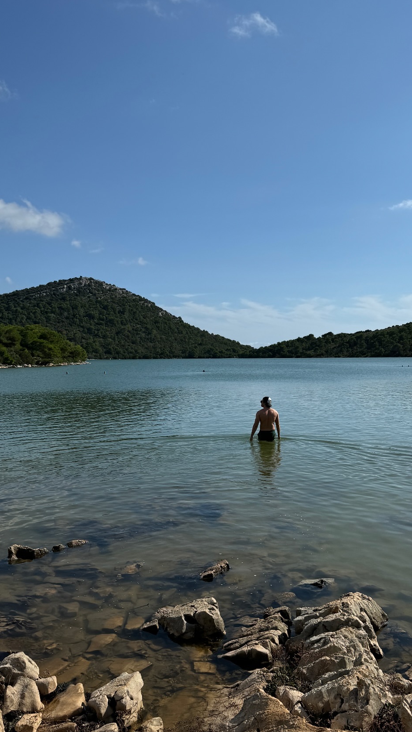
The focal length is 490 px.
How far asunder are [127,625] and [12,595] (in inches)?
99.5

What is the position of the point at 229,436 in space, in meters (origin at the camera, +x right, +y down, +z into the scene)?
(1.23, 3.79, 25.68)

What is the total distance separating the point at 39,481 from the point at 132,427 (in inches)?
475

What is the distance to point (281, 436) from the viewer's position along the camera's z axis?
81.5 feet

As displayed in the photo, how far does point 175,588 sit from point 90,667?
2.49 metres

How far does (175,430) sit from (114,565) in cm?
1759

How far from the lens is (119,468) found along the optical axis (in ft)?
61.0

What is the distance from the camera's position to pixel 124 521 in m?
12.5

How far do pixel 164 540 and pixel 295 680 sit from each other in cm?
583

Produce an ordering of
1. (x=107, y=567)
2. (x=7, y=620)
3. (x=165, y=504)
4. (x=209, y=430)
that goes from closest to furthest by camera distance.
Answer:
(x=7, y=620)
(x=107, y=567)
(x=165, y=504)
(x=209, y=430)

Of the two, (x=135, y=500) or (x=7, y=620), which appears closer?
(x=7, y=620)

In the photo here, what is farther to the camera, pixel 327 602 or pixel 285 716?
pixel 327 602

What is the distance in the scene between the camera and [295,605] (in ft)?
26.3

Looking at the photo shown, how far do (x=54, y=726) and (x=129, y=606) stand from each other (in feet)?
9.73

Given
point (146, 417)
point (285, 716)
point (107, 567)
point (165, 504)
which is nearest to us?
point (285, 716)

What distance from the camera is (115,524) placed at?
12286 mm

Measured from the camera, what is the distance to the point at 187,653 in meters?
6.79

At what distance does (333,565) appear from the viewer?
9562 millimetres

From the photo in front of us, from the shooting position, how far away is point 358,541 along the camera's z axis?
35.1 feet

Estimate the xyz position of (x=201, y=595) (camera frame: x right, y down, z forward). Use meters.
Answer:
(-0.08, 4.07, 8.46)

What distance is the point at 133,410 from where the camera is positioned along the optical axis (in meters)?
37.0

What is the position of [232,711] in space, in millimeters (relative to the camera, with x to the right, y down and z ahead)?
(302, 3911, 5353)

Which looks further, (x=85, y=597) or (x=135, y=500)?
(x=135, y=500)
